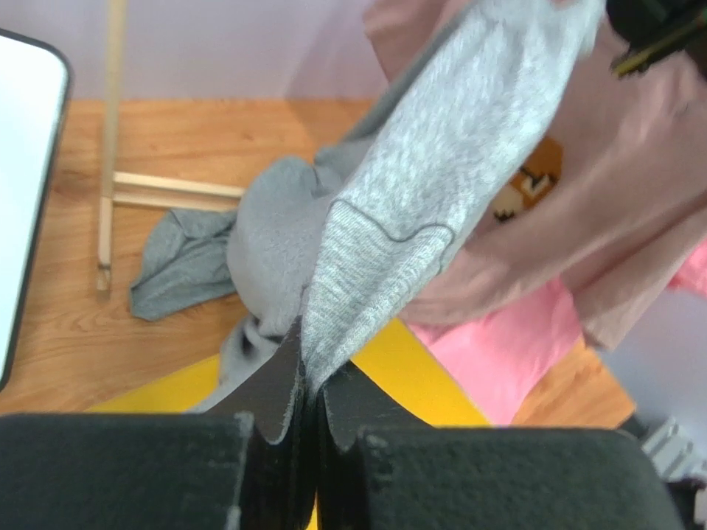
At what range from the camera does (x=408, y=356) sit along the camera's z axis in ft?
1.629

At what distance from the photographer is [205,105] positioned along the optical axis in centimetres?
72.3

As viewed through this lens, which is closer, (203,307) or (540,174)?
(203,307)

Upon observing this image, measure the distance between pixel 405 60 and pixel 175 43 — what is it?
1.032ft

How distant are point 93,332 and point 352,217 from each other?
1.398ft

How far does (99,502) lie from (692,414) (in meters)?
0.929

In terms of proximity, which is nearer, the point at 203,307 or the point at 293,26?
the point at 203,307

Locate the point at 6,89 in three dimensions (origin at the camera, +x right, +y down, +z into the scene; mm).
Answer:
(-279, -141, 360)

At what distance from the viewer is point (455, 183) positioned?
0.418 ft

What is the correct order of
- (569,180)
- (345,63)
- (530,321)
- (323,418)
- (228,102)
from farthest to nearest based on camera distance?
1. (345,63)
2. (228,102)
3. (530,321)
4. (569,180)
5. (323,418)

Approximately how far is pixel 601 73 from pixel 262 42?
453 millimetres

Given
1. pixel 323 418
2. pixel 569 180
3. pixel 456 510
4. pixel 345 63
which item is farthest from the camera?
pixel 345 63

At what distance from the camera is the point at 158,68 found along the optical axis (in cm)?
64.4

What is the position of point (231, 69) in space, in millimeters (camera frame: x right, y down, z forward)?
(-185, -296, 714)

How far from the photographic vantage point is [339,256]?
12.1cm

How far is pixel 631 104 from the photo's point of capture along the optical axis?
19.49 inches

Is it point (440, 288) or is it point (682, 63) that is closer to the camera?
point (682, 63)

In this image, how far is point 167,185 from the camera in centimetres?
53.9

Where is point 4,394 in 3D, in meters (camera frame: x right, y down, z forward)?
(-0.304, 0.113, 0.389)

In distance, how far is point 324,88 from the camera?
2.809 ft

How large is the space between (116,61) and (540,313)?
608mm

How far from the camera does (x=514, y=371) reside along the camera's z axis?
675mm

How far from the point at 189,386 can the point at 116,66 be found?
285mm
